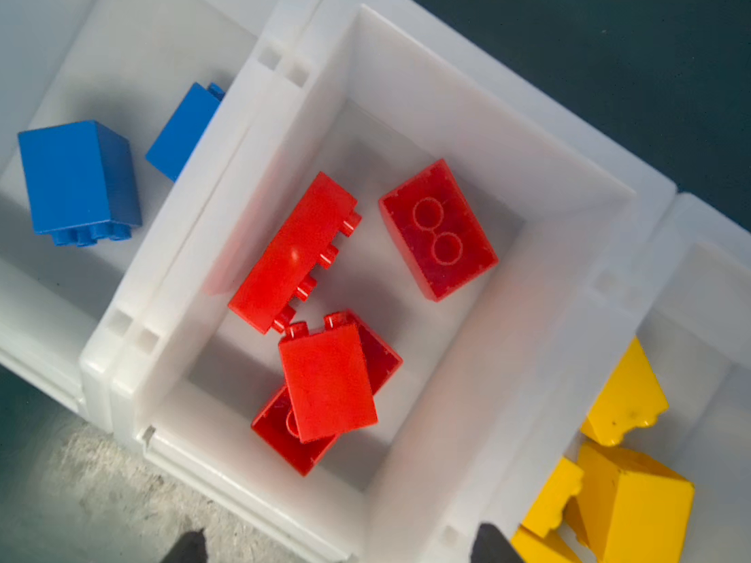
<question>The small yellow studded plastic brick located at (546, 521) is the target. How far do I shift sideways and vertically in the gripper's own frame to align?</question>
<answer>Right by 0.093 m, then down by 0.076 m</answer>
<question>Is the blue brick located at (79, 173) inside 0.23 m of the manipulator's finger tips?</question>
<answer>Yep</answer>
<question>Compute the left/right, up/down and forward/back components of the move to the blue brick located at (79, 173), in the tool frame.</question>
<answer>Left by 0.096 m, then up by 0.047 m, then forward by 0.122 m</answer>
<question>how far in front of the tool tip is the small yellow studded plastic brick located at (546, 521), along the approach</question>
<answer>0.069 m</answer>
